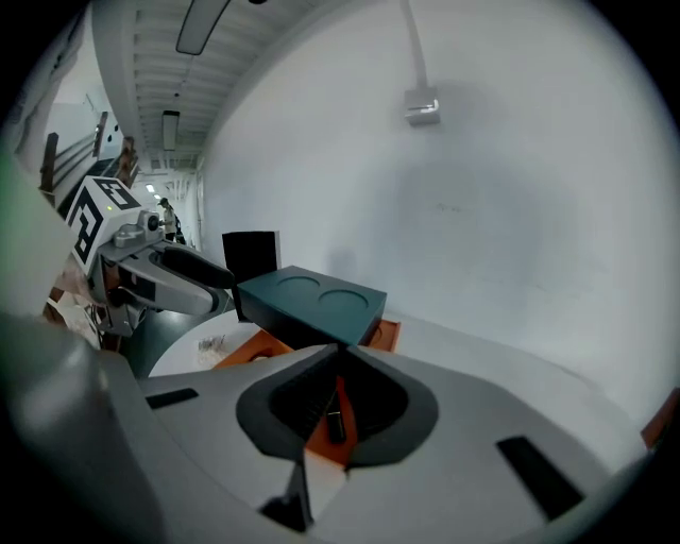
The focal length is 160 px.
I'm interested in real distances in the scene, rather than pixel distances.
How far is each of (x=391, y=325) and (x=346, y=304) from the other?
0.124 metres

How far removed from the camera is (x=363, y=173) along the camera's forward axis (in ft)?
1.441

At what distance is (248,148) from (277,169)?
48.3 cm

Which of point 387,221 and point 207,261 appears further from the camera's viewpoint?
point 387,221

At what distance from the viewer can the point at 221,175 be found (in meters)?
1.271

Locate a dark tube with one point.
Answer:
(334,422)

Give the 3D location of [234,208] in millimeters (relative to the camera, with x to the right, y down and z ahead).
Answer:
(-877, -502, 1133)

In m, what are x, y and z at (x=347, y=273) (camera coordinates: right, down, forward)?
(0.023, 0.013, 0.563)

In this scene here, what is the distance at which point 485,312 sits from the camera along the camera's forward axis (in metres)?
0.319

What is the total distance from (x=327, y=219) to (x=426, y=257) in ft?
1.166

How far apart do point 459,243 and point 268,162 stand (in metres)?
0.930

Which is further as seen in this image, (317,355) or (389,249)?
(389,249)

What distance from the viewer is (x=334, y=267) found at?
0.596 m

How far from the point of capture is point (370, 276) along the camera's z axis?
1.674ft

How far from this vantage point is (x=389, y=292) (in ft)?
1.576

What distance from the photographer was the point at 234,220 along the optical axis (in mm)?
1181

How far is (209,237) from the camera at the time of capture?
6.669 feet

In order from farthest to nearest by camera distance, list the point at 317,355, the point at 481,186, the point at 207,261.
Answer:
1. the point at 481,186
2. the point at 207,261
3. the point at 317,355
